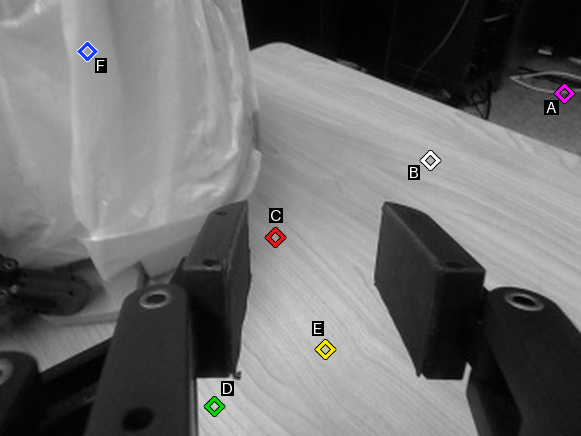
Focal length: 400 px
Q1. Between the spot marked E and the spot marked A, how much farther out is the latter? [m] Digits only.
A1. 1.358

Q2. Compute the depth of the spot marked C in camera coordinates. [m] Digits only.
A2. 0.320

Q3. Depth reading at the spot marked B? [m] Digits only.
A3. 0.383

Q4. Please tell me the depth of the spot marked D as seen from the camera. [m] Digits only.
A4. 0.226

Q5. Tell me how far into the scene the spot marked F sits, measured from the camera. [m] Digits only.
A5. 0.166

